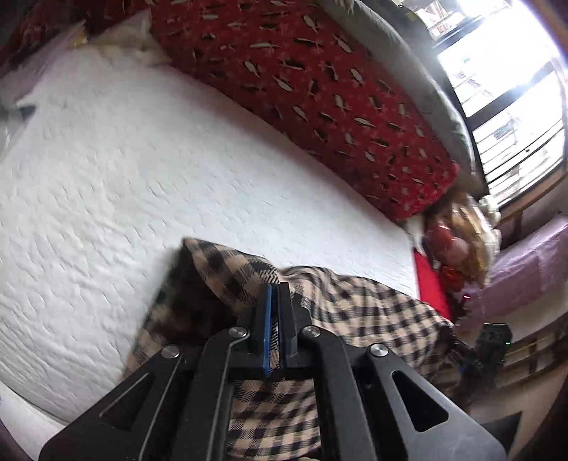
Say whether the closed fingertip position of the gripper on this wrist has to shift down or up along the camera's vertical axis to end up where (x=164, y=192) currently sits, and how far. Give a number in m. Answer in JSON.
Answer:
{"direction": "up", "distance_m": 0.083}

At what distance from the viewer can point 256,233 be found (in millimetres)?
292

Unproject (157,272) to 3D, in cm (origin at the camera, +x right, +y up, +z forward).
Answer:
(-11.6, -3.7, 18.7)

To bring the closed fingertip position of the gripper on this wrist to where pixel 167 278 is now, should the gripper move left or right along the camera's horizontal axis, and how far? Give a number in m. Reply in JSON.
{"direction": "left", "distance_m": 0.107}

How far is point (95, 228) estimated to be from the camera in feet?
0.517

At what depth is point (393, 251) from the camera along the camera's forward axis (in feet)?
1.900

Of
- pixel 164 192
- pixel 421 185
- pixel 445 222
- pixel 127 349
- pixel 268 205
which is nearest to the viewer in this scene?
pixel 127 349

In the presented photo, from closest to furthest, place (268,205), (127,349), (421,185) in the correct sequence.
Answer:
1. (127,349)
2. (268,205)
3. (421,185)

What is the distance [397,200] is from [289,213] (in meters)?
0.477

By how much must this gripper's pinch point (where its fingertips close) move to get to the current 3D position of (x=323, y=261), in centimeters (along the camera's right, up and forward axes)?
(7.7, -1.1, 22.7)

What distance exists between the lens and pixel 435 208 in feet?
2.866

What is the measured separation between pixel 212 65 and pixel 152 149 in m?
0.312

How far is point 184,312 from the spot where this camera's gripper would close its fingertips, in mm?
106

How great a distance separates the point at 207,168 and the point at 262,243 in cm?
12.9

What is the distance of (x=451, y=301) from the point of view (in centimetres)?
87.4

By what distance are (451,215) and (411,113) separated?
664 millimetres

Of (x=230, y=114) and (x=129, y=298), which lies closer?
(x=129, y=298)

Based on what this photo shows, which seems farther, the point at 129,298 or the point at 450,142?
the point at 450,142

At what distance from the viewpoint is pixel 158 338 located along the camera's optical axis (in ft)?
0.518

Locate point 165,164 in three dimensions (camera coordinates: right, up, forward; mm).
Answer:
(-141, 88, 239)

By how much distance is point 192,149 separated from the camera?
0.914 ft

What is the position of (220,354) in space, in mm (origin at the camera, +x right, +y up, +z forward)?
(-19, -40, 63)

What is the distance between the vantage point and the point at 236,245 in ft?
0.852

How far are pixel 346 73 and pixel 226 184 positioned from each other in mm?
375

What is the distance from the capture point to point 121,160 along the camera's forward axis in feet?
0.649

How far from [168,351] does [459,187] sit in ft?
4.080
